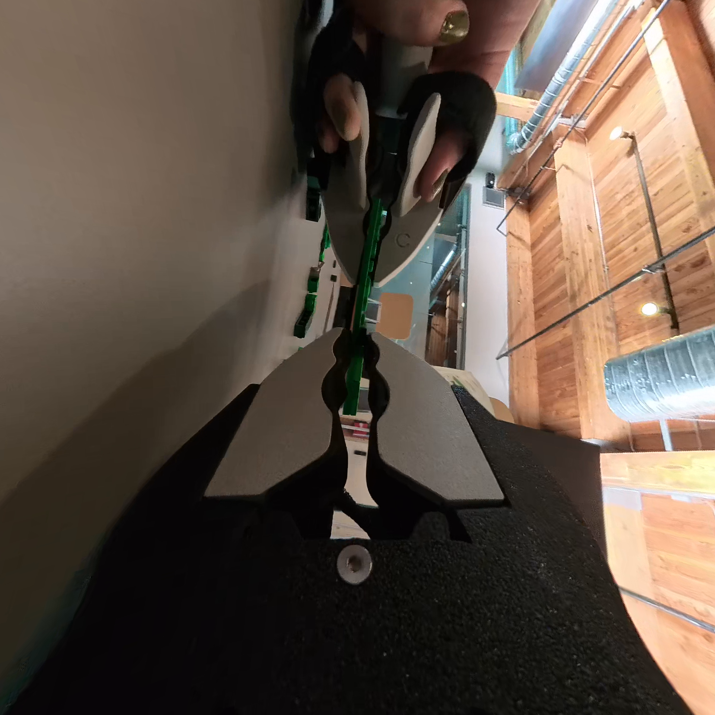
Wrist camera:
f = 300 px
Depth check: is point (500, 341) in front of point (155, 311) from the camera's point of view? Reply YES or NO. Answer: NO
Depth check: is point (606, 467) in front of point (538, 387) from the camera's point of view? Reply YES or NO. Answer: YES
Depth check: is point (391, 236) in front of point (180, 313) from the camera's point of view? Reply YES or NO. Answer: NO
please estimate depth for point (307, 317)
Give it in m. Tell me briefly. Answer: Point (307, 317) appears at a camera distance of 0.237 metres.
